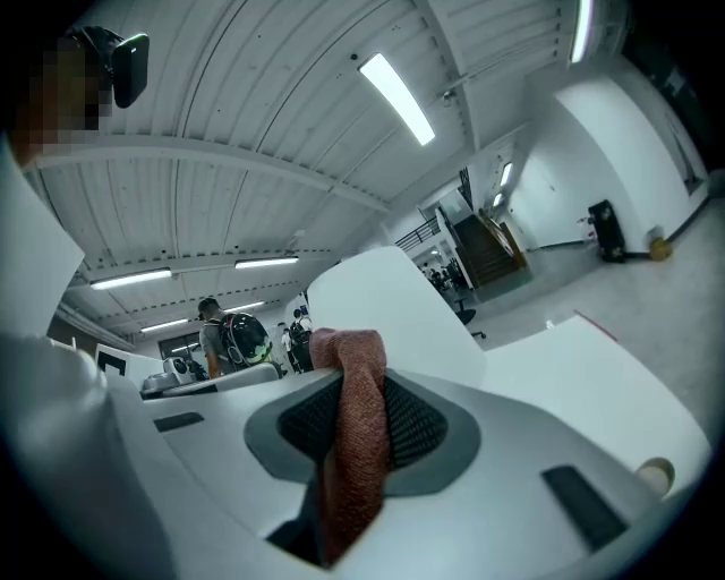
Which of these two is further from the camera: the point at column 348, row 179, the point at column 425, row 176? Answer in a sentence.
As for the point at column 348, row 179 and the point at column 425, row 176, the farther away is the point at column 425, row 176.
Which has more distance from the camera: the point at column 367, row 131 or the point at column 320, row 236? Answer in a sentence.
Comparing the point at column 320, row 236 with the point at column 367, row 131, the object at greater depth is the point at column 320, row 236.
Work out whether the point at column 249, row 240 or the point at column 517, row 309 is the more distant one. Answer in a sentence.
Out of the point at column 249, row 240 and the point at column 517, row 309, the one further from the camera is the point at column 249, row 240.
From this vantage point, how far off is the point at column 381, row 152? Answer in a sentence.
The z-distance from the camera to the point at column 381, row 152 is 6.7 feet.
